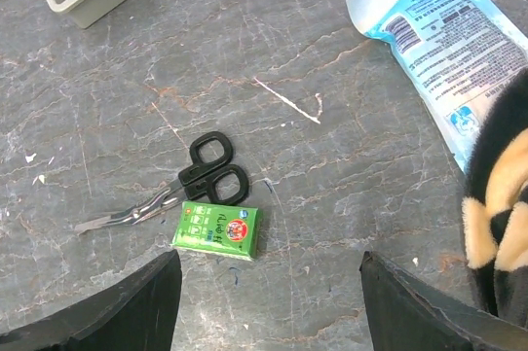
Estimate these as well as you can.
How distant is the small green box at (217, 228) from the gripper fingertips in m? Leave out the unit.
0.148
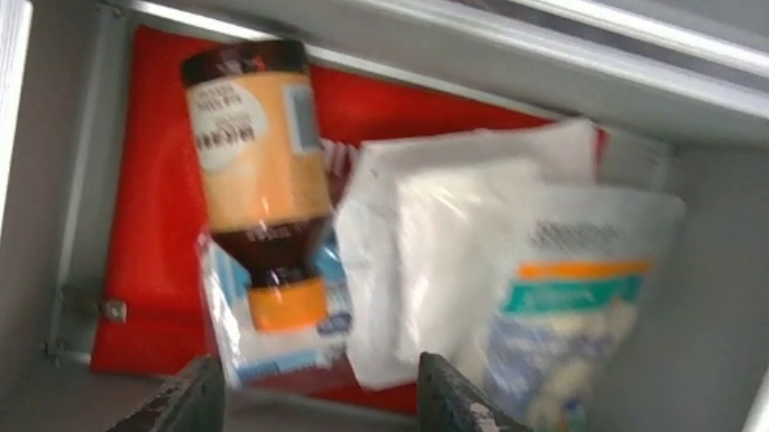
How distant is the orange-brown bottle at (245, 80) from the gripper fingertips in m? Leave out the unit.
0.111
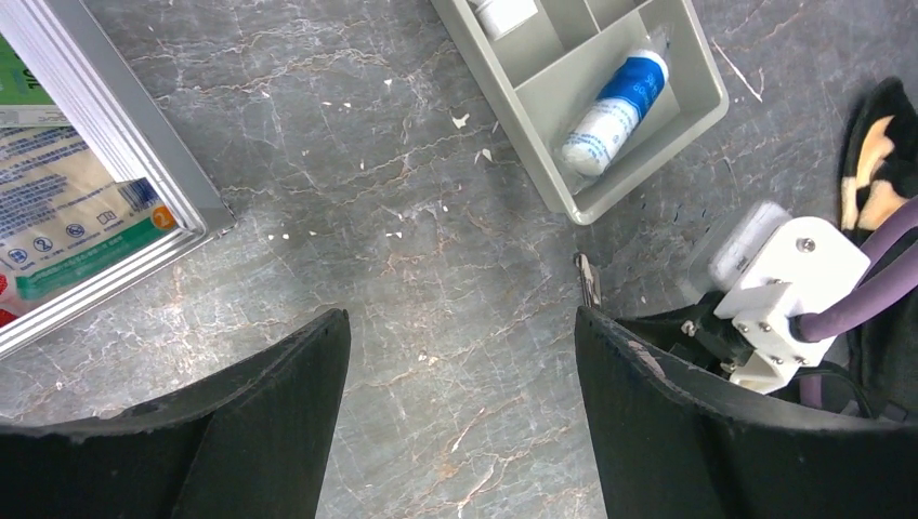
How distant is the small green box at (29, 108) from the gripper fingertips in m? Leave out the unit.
0.172
